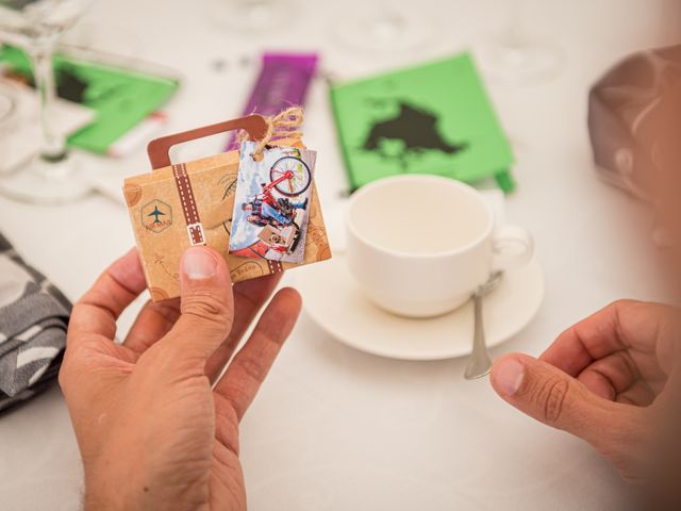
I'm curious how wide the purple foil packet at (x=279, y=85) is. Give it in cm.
4.3 centimeters.
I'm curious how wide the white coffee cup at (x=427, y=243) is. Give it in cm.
10.5 centimeters.
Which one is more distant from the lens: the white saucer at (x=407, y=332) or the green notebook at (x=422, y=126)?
The green notebook.
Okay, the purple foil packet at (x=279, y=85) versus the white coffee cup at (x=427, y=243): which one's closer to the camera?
The white coffee cup.
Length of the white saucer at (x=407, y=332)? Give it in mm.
131 millimeters.
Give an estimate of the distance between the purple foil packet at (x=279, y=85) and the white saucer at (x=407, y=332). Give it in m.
0.289 meters.
